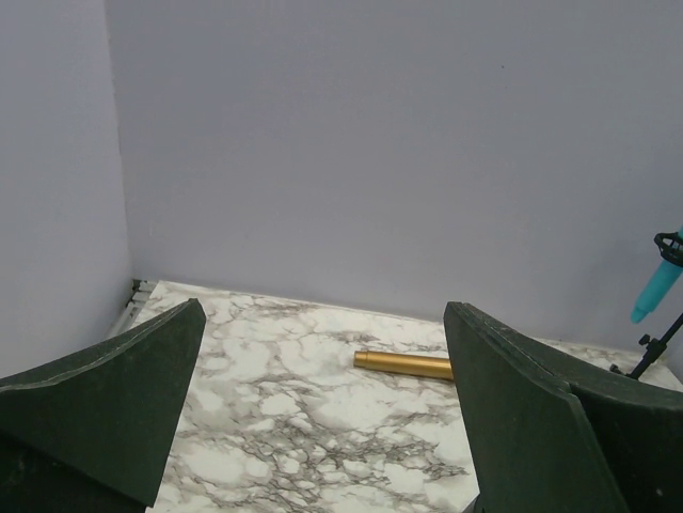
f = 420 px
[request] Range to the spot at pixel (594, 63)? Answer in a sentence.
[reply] The range from the camera to the spot at pixel (594, 63) is 0.623 m.
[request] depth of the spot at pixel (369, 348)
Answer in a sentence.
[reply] The depth of the spot at pixel (369, 348) is 0.775 m.
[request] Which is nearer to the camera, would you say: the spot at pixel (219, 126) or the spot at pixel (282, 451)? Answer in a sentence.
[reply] Depth-wise, of the spot at pixel (219, 126) and the spot at pixel (282, 451), the nearer is the spot at pixel (282, 451).
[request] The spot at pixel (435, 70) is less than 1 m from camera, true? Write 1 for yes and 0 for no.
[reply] 1
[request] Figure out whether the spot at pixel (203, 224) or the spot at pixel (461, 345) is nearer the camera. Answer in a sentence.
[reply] Comparing the spot at pixel (461, 345) with the spot at pixel (203, 224), the nearer to the camera is the spot at pixel (461, 345).
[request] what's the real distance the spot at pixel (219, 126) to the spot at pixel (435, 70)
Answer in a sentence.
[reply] The distance of the spot at pixel (219, 126) from the spot at pixel (435, 70) is about 0.349 m.
